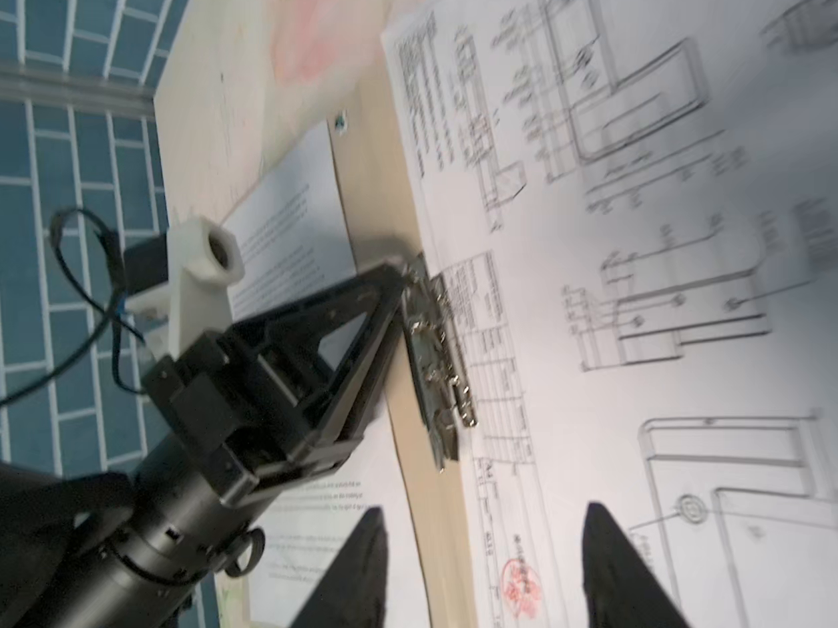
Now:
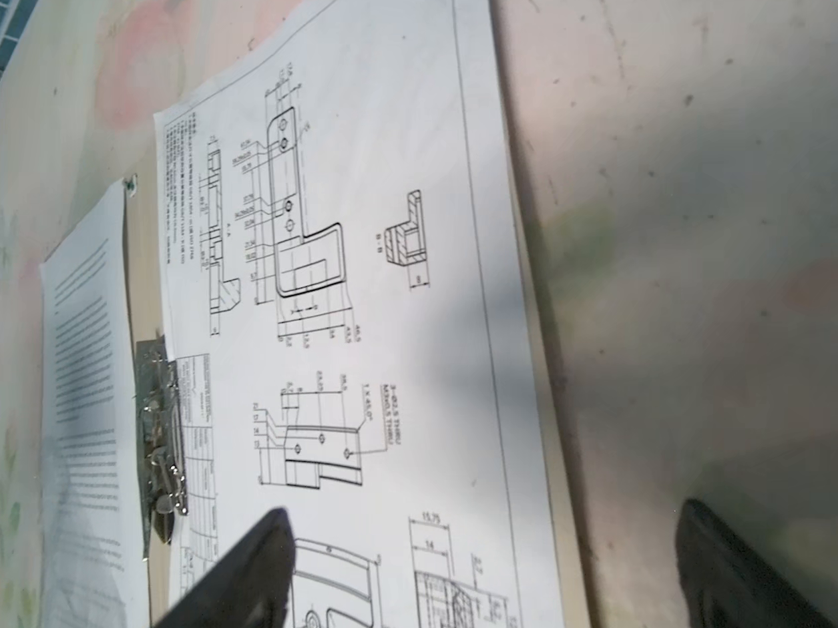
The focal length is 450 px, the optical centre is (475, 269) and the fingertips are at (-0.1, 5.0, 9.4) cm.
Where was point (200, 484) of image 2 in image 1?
[498, 388]
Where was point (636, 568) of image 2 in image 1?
out of view
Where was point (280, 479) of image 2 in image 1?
[614, 360]
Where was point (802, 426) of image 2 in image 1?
out of view
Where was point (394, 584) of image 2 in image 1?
out of view
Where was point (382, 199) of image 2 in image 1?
out of view
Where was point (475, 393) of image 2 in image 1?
out of view
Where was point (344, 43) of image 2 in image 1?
out of view
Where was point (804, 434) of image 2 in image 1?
out of view
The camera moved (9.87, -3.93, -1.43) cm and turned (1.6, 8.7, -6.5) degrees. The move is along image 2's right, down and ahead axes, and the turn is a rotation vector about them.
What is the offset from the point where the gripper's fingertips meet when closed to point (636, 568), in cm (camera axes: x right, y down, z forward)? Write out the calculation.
Same point in image 1: out of view, so can't triangulate
Depth ~ 10.0 cm
Right of the camera ~ 3.6 cm
Down from the camera ~ 6.2 cm
From the fingertips = (right, down, depth) - fingertips = (3.6, 6.2, 10.0) - (-0.1, 5.0, 9.4) = (3.7, 1.2, 0.6) cm
Would closing now pinch that exact spot? maybe
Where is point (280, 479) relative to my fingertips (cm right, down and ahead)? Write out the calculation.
Same point in image 1: (614, 360)
Lens distortion: small
Corrected for the turn = (614, 360) rotated by (-1.6, -8.7, 6.5) degrees = (531, 381)
Parallax in x = 531 - 280 = 251 px
Pixels from centre = 531 - 475 = 56 px
Depth = (focal length * move right - pixels from centre * move ahead) / parallax = (450 * 9.87 - 56 * (-1.43)) / 251 = (4441.5 - (-80.08)) / 251 = 4521.58 / 251 = 18.0 cm
Right of the camera ~ -7.9 cm
Down from the camera ~ 7.9 cm
From the fingertips = (right, down, depth) - fingertips = (-7.9, 7.9, 18.0) - (-0.1, 5.0, 9.4) = (-7.8, 2.9, 8.6) cm
Would closing now pinch that exact spot? no
